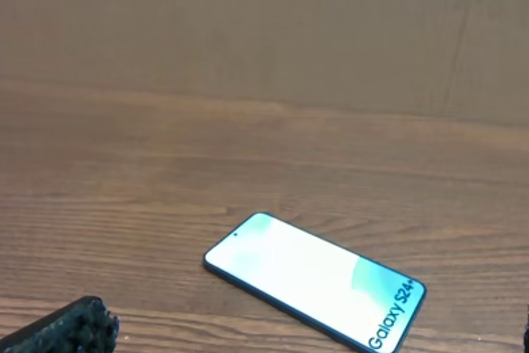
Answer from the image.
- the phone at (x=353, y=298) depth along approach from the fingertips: 16.4 centimeters
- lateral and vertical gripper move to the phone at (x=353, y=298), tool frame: 2.0 centimeters right and 14.6 centimeters down
